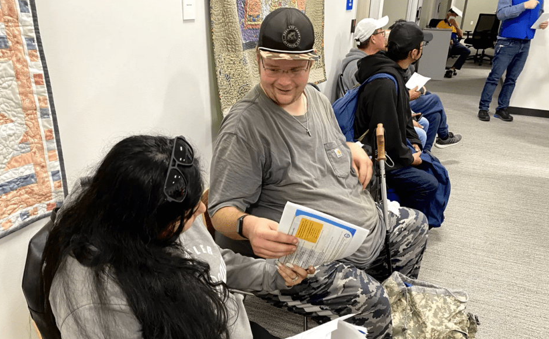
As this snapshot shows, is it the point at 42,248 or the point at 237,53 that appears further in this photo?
the point at 237,53

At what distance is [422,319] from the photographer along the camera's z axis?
1523 millimetres

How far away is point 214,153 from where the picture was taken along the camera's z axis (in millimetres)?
1381

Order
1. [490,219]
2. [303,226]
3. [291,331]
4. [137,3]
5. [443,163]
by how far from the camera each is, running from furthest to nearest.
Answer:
[443,163]
[490,219]
[291,331]
[137,3]
[303,226]

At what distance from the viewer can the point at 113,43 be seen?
1.30 meters

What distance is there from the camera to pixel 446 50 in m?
5.99

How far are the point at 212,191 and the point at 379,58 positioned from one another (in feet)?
4.38

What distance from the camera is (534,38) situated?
15.7 feet

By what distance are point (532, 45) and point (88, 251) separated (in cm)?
559

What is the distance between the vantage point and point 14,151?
1.02 meters

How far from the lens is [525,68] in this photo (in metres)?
4.92

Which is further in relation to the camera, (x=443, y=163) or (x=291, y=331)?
(x=443, y=163)

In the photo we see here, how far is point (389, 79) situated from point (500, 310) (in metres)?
1.28

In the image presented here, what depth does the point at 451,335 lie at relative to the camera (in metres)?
1.44

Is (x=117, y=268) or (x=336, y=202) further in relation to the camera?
(x=336, y=202)

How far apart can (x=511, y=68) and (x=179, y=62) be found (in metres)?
4.52

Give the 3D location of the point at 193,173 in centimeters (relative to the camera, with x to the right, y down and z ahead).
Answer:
(-18, 1, 86)

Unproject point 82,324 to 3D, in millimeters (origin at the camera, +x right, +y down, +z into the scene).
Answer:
(-367, 296, 756)

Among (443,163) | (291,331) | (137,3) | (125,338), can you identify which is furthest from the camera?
(443,163)

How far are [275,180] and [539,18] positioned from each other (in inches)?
172

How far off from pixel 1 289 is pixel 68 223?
474 mm

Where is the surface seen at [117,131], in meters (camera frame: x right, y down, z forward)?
(-0.55, -0.13, 1.39)

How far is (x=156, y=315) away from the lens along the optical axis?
31.1 inches
